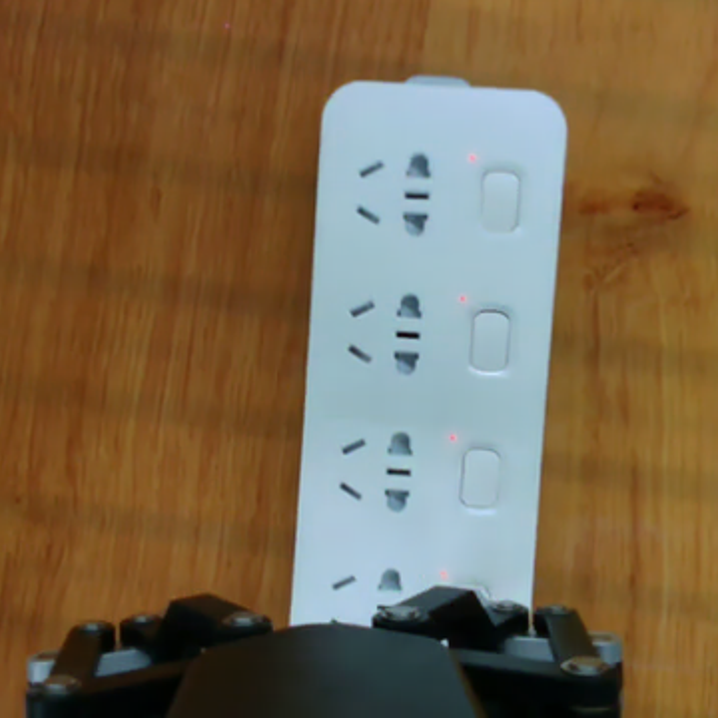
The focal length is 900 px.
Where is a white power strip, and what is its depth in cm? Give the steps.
Pixel: (443, 150)
Opposite edges: (310, 348), (547, 362)
Apparent size = √((547 − 310)² + (362 − 348)²) = 237 px
True size ≈ 7.2 cm
Depth = focal length × true size ÷ apparent size = 900 × 7.2 ÷ 237 = 27.3 cm
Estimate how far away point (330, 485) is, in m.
0.28
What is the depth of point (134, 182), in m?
0.30
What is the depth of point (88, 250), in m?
0.30
